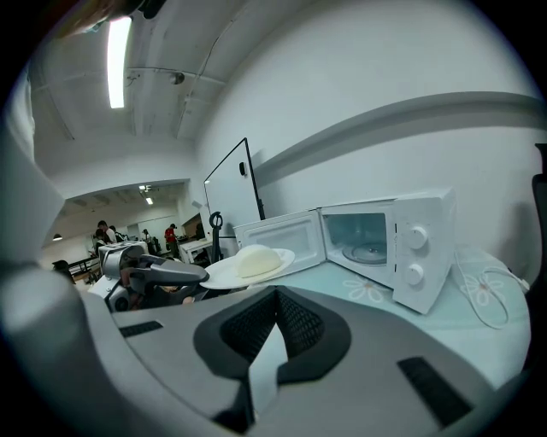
* **spatial distance the plate at (224, 276) to pixel (215, 192):** 65.6 in
* **distance from camera to pixel (262, 160):** 44.7 in
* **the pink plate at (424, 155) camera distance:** Not in view
